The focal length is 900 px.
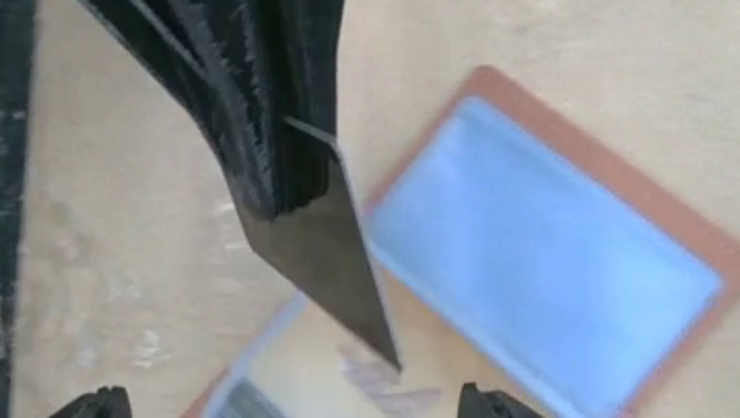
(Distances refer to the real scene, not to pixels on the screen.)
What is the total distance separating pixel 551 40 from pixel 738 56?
5.7 cm

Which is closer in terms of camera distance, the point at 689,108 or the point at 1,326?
the point at 689,108

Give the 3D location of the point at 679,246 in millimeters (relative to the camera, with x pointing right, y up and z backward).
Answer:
(90, -11, -270)

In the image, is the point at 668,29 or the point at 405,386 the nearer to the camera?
the point at 405,386

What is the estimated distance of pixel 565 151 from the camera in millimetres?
287

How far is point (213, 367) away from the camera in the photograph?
0.976 feet

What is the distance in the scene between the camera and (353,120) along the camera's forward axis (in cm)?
30.8

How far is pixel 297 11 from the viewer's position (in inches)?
6.53

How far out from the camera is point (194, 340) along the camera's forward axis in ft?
0.987

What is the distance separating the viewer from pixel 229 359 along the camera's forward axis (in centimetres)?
29.7

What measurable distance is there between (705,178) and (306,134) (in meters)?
0.151

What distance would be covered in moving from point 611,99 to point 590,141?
16 millimetres

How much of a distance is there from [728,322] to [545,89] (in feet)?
0.299

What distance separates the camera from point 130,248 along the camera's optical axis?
31.4 cm

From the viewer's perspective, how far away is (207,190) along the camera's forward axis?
0.313m

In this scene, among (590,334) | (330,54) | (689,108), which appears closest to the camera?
(330,54)

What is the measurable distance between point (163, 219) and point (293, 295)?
0.186 ft

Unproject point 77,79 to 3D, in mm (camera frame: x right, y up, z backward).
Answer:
(-112, 50, -336)

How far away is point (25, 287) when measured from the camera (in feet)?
1.049

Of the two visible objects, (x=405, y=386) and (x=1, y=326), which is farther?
(x=1, y=326)

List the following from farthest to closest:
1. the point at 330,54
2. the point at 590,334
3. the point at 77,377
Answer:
the point at 77,377
the point at 590,334
the point at 330,54

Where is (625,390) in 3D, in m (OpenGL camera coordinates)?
(0.073, -0.052, -0.262)

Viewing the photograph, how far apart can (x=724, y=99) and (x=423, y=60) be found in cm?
9.6
